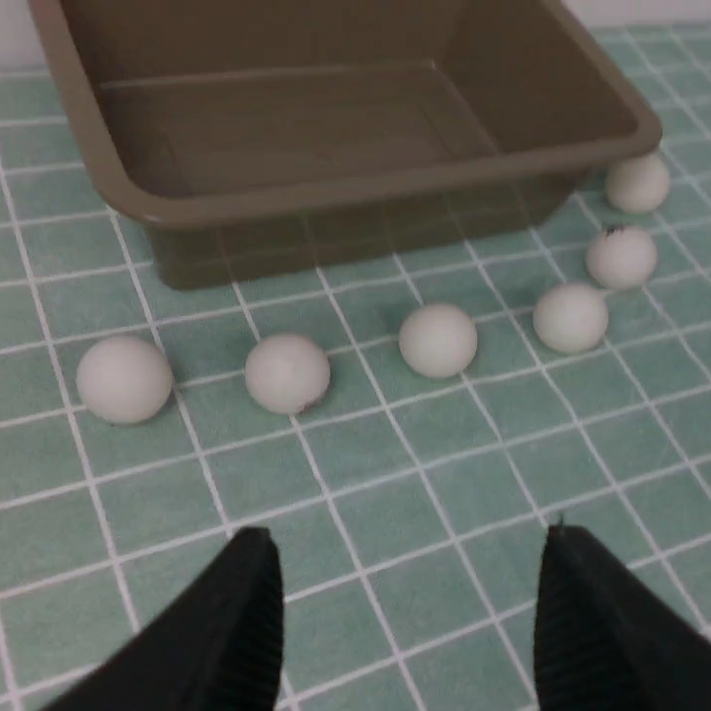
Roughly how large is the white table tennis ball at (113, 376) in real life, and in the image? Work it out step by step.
True span ≈ 3.9 cm
Edge pixels: (79, 365), (169, 395)
Span in pixels = √((169 − 79)² + (395 − 365)²) = 95 px
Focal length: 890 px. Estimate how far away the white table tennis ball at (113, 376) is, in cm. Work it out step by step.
Depth = focal length × true span / span in pixels = 890 × 3.9 / 95 = 36.5 cm
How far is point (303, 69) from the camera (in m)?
0.57
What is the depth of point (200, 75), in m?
0.54
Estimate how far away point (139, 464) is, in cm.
39.1
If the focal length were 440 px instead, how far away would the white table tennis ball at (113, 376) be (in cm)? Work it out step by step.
Depth = focal length × true span / span in pixels = 440 × 3.9 / 95 = 18.1 cm
